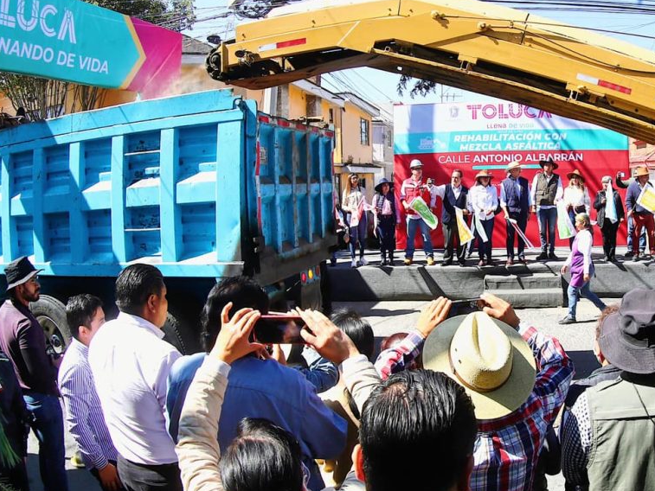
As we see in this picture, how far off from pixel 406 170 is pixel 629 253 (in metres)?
5.99

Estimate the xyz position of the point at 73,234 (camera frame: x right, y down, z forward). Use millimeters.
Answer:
(-2257, -96, 7775)

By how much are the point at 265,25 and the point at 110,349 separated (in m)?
4.04

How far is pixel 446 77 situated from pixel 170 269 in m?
2.91

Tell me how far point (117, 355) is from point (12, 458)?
1.85 m

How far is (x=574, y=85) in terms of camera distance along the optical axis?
6.68m

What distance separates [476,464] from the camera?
2631 millimetres

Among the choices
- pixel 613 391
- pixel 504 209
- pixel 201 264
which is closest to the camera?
pixel 613 391

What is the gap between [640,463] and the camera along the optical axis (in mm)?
2675

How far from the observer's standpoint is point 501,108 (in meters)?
17.3

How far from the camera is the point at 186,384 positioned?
11.2ft

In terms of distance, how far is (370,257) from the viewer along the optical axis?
15994 mm

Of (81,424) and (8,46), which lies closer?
(81,424)

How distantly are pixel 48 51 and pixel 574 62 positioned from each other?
5391mm

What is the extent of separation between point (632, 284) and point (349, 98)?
24685mm

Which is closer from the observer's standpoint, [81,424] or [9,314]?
[81,424]

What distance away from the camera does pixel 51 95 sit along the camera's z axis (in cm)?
1942

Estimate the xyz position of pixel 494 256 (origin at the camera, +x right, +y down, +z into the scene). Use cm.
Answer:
(320, 20, 1491)

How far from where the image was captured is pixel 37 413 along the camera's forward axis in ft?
16.5

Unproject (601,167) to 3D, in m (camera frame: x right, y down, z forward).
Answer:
(6.10, -1.76, 16.96)

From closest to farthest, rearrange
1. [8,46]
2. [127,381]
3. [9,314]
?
[127,381], [9,314], [8,46]

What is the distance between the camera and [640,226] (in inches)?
547

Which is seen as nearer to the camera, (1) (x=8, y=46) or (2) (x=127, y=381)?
(2) (x=127, y=381)
